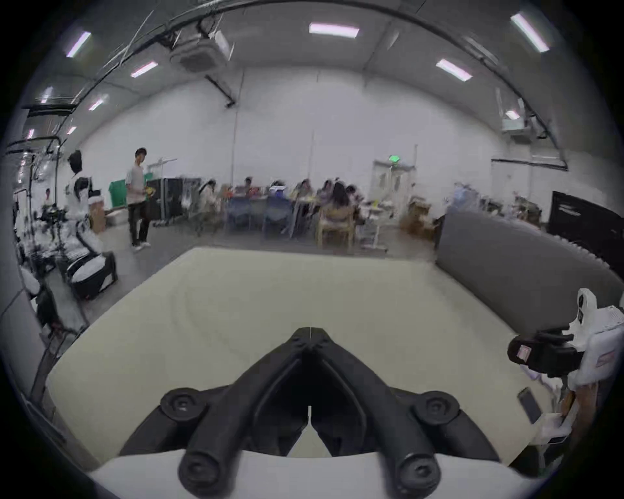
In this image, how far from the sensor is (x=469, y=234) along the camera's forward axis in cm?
97.2

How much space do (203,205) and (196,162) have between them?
11.485 ft

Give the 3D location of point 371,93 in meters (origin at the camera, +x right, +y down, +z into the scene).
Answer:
(2.044, -5.374, 4.614)

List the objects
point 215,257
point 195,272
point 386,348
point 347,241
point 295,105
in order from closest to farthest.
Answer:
point 386,348 → point 195,272 → point 215,257 → point 347,241 → point 295,105

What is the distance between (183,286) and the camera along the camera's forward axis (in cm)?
79.2

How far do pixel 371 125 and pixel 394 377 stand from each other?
263.13 inches

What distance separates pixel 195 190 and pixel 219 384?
3690mm

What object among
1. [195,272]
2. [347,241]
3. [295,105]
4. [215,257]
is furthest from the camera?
[295,105]

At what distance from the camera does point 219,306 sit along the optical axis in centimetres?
69.9

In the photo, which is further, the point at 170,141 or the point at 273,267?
the point at 170,141

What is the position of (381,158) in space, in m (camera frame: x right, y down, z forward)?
(2.299, -3.082, 5.423)

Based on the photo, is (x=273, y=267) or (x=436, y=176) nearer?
(x=273, y=267)

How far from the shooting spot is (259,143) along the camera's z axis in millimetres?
5172

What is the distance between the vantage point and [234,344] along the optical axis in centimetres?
52.3

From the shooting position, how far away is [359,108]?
4.83 m

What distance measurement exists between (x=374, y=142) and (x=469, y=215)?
551.0cm

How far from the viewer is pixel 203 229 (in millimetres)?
3742

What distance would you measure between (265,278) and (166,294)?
531mm

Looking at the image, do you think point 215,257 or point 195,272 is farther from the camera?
point 215,257

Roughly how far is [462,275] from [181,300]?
1688 mm

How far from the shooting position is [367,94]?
4626 millimetres

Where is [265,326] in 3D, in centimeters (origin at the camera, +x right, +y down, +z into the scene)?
(-17.1, 27.9, 62.7)

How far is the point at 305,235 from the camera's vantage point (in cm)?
398.0
